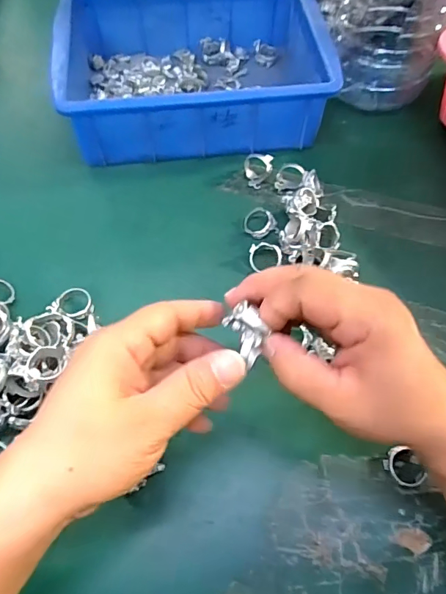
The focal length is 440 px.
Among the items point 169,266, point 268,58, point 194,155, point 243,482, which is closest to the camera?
point 243,482

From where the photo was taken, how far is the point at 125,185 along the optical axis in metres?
0.405

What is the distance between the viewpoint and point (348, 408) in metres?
0.207

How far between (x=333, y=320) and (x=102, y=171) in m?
0.295

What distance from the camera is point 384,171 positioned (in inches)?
16.44

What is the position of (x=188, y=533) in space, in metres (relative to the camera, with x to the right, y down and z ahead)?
(-0.021, 0.146, 0.268)

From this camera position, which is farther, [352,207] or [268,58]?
[268,58]

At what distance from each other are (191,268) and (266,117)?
15.2cm

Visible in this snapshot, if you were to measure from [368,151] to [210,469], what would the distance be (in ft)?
1.097

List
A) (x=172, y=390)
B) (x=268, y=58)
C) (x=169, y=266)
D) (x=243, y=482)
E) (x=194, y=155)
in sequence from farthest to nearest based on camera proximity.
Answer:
1. (x=268, y=58)
2. (x=194, y=155)
3. (x=169, y=266)
4. (x=243, y=482)
5. (x=172, y=390)

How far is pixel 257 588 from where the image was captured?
25.4 cm

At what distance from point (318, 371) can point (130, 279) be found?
0.654 feet

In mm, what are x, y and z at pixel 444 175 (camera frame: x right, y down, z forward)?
(208, -114, 409)

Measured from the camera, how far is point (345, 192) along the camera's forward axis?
39.8 cm

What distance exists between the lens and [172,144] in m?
0.401

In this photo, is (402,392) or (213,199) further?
(213,199)

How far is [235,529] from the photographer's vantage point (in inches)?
10.55

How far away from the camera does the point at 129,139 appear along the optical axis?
15.38 inches

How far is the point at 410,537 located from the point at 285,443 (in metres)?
0.091

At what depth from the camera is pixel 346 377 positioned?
0.692ft

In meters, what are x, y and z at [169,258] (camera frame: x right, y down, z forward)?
(-0.046, -0.033, 0.374)

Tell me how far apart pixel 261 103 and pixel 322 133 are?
92 millimetres

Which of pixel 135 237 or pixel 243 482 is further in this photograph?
pixel 135 237
